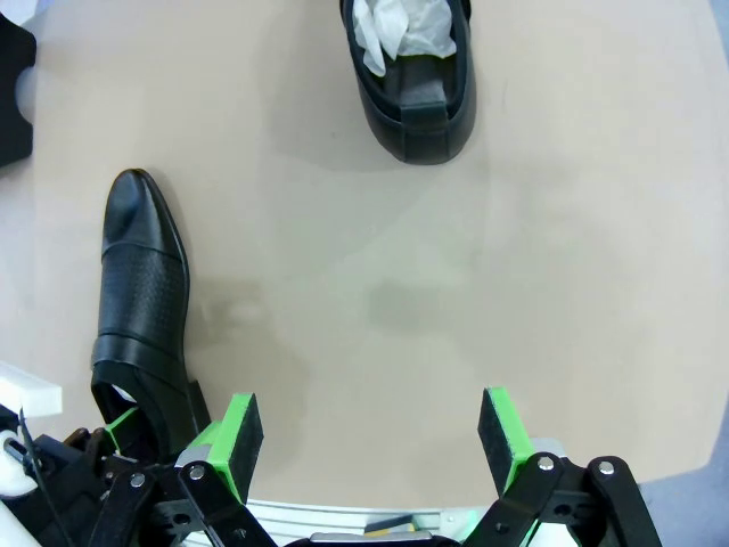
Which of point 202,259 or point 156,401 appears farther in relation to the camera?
point 202,259

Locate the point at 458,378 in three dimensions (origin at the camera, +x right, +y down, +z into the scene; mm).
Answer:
(76, 79, 325)

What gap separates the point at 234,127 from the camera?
0.314 m

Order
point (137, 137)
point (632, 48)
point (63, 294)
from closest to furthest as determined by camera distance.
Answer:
point (632, 48)
point (137, 137)
point (63, 294)

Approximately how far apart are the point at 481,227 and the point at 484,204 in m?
0.017

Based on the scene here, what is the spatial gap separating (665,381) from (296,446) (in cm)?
34.6

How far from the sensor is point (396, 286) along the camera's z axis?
12.55 inches

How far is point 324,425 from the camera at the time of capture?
35.0 cm

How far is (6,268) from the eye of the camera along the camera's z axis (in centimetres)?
38.4

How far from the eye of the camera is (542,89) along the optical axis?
276 mm

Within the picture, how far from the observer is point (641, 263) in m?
0.287

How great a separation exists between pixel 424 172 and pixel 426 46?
0.097 m

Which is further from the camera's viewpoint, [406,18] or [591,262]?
[591,262]

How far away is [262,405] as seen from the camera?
13.96 inches

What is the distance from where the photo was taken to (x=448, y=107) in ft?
0.696

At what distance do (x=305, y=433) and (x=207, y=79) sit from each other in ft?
1.062

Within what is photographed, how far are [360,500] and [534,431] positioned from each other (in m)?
0.175

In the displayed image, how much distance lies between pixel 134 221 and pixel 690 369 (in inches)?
19.92

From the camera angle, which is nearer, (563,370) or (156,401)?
(156,401)

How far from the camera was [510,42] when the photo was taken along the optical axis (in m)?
0.272

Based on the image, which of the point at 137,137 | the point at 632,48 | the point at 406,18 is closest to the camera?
the point at 406,18

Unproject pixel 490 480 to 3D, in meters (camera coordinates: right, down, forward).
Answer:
(0.115, 0.182, 0.339)

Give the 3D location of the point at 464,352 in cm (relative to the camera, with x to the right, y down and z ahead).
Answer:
(7.9, 5.7, 32.1)
